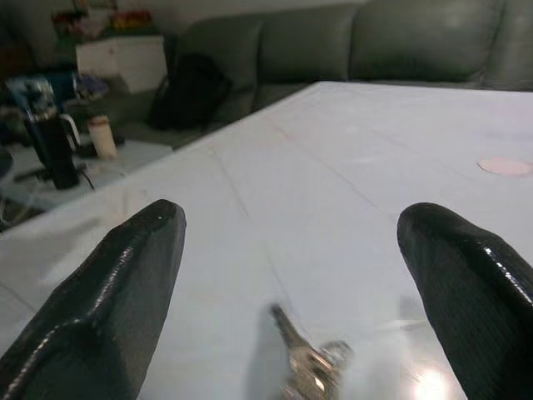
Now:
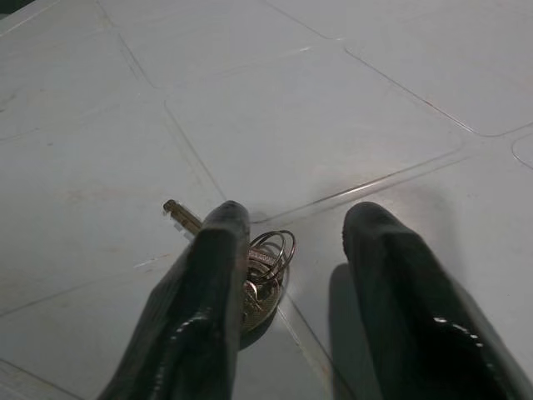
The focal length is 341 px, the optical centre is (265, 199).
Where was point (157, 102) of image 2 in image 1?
[251, 220]
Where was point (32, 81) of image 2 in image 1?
[170, 195]
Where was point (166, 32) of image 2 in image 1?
[260, 174]
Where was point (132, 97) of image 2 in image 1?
[234, 214]
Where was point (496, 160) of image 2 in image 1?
hidden
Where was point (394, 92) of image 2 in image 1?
hidden
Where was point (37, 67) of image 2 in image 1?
[173, 187]
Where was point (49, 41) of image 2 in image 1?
[181, 170]
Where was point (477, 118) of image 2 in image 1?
hidden
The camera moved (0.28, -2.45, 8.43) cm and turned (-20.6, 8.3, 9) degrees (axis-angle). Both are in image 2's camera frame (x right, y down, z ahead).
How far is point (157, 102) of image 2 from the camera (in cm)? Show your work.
In image 1: (251, 220)
Lens distortion: small
Without the rotation = (251, 220) rotated by (20.6, -8.3, -9) degrees = (192, 100)
Disparity in x = 192 − 157 = 35 px
Pixels from centre = 192 − 265 = -73 px
Depth = (focal length × move right − pixels from centre × move ahead) ÷ disparity = (341 × 0.28 − (-73) × 8.43) ÷ 35 = (95.48 − (-615.39)) ÷ 35 = 710.87 ÷ 35 = 20.3 cm
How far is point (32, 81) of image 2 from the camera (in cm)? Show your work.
In image 1: (170, 195)
Lens distortion: small
Without the rotation = (170, 195) rotated by (20.6, -8.3, -9) degrees = (96, 84)
Disparity in x = 96 − 32 = 64 px
Pixels from centre = 96 − 265 = -169 px
Depth = (focal length × move right − pixels from centre × move ahead) ÷ disparity = (341 × 0.28 − (-169) × 8.43) ÷ 64 = (95.48 − (-1424.67)) ÷ 64 = 1520.15 ÷ 64 = 23.8 cm
